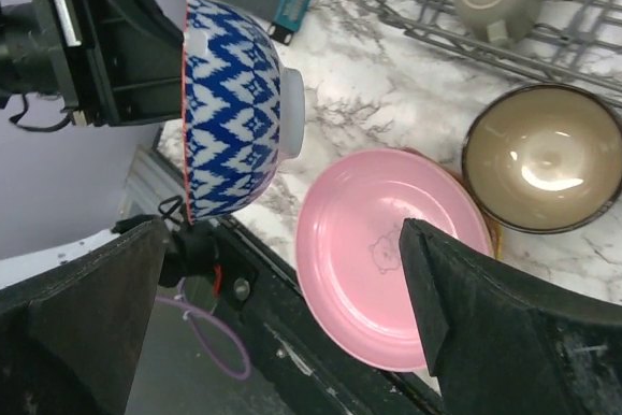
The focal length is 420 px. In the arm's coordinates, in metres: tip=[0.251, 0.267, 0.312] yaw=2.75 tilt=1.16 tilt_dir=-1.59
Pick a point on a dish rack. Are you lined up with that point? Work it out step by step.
Dish rack: pixel (582, 43)
Spot straight below the gripper: (488, 231)
Gap right in the image ~ 0.070 m
Gap up in the image ~ 0.151 m
Image right, in the arm's axes = (cos(yaw), sin(yaw)) = (cos(2.75), sin(2.75)) = (-0.924, 0.382)
Image up, in the arm's axes = (-sin(yaw), cos(yaw)) = (-0.382, -0.924)
Move = gap right * image right + gap up * image up = 0.070 * (-0.924, 0.382) + 0.151 * (-0.382, -0.924) = (-0.122, -0.113) m
Goal = tip + move = (0.251, 0.267) + (-0.122, -0.113) = (0.129, 0.154) m
Length of the move = sqrt((-0.122)**2 + (-0.113)**2) = 0.166 m
Lined up (within 0.02 m)? 0.166 >= 0.02, so no
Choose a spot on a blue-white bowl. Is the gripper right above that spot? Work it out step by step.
Blue-white bowl: pixel (244, 100)
Spot straight below the gripper: (488, 231)
Gap right in the image ~ -0.024 m
Gap up in the image ~ 0.053 m
Image right, in the arm's axes = (cos(yaw), sin(yaw)) = (cos(2.75), sin(2.75)) = (-0.924, 0.382)
Image up, in the arm's axes = (-sin(yaw), cos(yaw)) = (-0.382, -0.924)
Move = gap right * image right + gap up * image up = -0.024 * (-0.924, 0.382) + 0.053 * (-0.382, -0.924) = (0.002, -0.058) m
Goal = tip + move = (0.251, 0.267) + (0.002, -0.058) = (0.253, 0.209) m
Length of the move = sqrt(0.002**2 + (-0.058)**2) = 0.058 m
Lined up (within 0.02 m)? 0.058 >= 0.02, so no
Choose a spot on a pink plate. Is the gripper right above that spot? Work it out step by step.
Pink plate: pixel (356, 208)
Spot straight below the gripper: (488, 231)
Gap right in the image ~ -0.131 m
Gap up in the image ~ 0.026 m
Image right, in the arm's axes = (cos(yaw), sin(yaw)) = (cos(2.75), sin(2.75)) = (-0.924, 0.382)
Image up, in the arm's axes = (-sin(yaw), cos(yaw)) = (-0.382, -0.924)
Move = gap right * image right + gap up * image up = -0.131 * (-0.924, 0.382) + 0.026 * (-0.382, -0.924) = (0.111, -0.074) m
Goal = tip + move = (0.251, 0.267) + (0.111, -0.074) = (0.362, 0.193) m
Length of the move = sqrt(0.111**2 + (-0.074)**2) = 0.133 m
Lined up (within 0.02 m)? 0.133 >= 0.02, so no
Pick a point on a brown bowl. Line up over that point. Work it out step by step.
Brown bowl: pixel (547, 153)
Spot straight below the gripper: (488, 231)
Gap right in the image ~ 0.035 m
Gap up in the image ~ 0.064 m
Image right, in the arm's axes = (cos(yaw), sin(yaw)) = (cos(2.75), sin(2.75)) = (-0.924, 0.382)
Image up, in the arm's axes = (-sin(yaw), cos(yaw)) = (-0.382, -0.924)
Move = gap right * image right + gap up * image up = 0.035 * (-0.924, 0.382) + 0.064 * (-0.382, -0.924) = (-0.057, -0.046) m
Goal = tip + move = (0.251, 0.267) + (-0.057, -0.046) = (0.194, 0.221) m
Length of the move = sqrt((-0.057)**2 + (-0.046)**2) = 0.073 m
Lined up before the move (within 0.02 m)? 0.073 >= 0.02, so no
